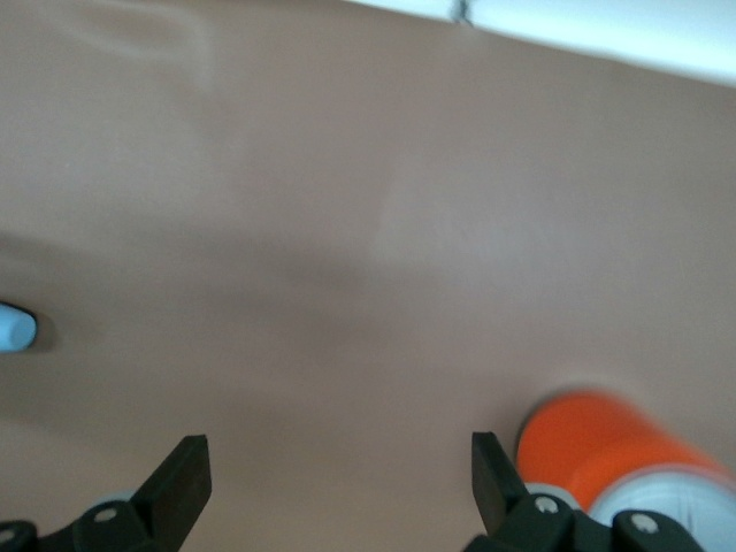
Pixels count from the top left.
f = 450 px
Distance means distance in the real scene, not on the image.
**Question:** distance between the point at [495, 524] and the point at [438, 37]?
**Answer:** The 3D distance between the point at [495, 524] and the point at [438, 37] comes to 59.0 centimeters.

**Question:** Please give distance of the point at [30, 468] from the cup @ [15, 328].
**Answer:** The 3D distance between the point at [30, 468] and the cup @ [15, 328] comes to 23.9 centimeters.

**Question:** Checking: how far is the cup @ [15, 328] from my camera right now?
**Answer:** The depth of the cup @ [15, 328] is 62.2 centimeters.

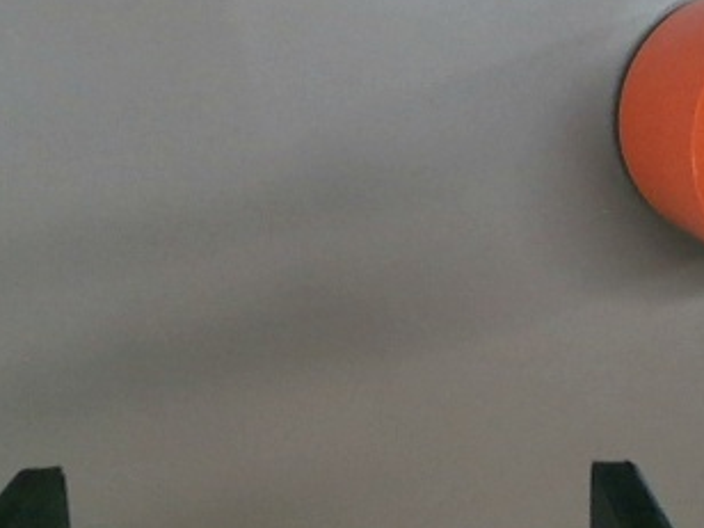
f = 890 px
**Question:** distance between the point at [430, 1] and the point at [307, 389]?
**Answer:** The 3D distance between the point at [430, 1] and the point at [307, 389] comes to 30.8 centimeters.

**Question:** Please give distance of the point at [410, 332] from the point at [430, 33].
**Answer:** The 3D distance between the point at [410, 332] and the point at [430, 33] comes to 22.5 centimeters.

**Question:** Checking: how far is the point at [430, 33] from my camera right now?
**Answer:** The depth of the point at [430, 33] is 61.9 centimeters.

